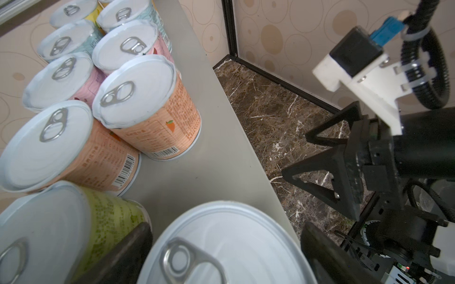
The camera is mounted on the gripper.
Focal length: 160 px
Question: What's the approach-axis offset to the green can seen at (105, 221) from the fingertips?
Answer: Approximately 0.009m

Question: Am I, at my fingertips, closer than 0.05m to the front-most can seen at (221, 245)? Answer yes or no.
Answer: Yes

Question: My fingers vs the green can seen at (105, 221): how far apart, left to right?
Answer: Left by 0.075m

